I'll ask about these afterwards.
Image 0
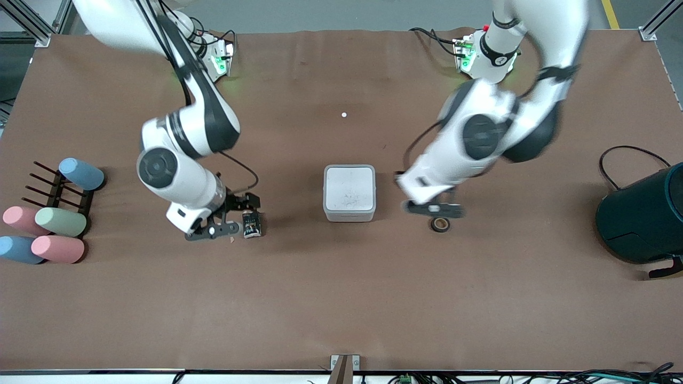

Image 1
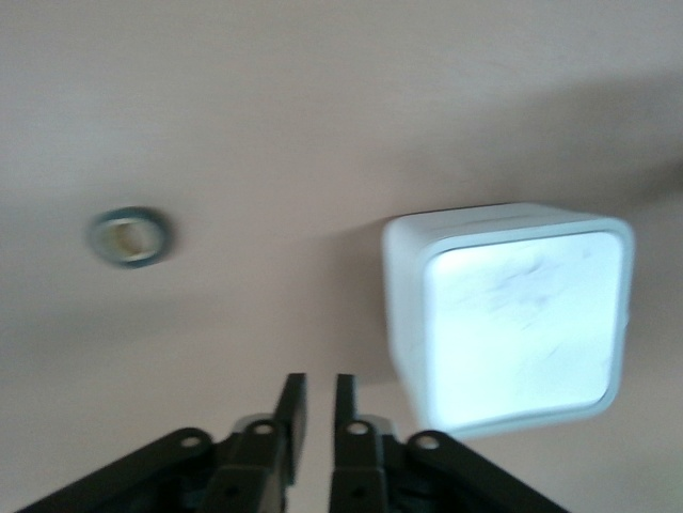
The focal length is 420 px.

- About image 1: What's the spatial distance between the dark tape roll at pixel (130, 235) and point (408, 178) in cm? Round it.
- 24 cm
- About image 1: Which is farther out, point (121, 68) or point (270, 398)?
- point (270, 398)
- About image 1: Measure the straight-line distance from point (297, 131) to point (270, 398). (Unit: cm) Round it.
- 25 cm
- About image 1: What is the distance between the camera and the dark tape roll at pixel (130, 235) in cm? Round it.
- 34 cm
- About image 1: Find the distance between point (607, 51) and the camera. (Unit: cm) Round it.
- 35 cm
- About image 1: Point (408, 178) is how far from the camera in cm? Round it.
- 36 cm
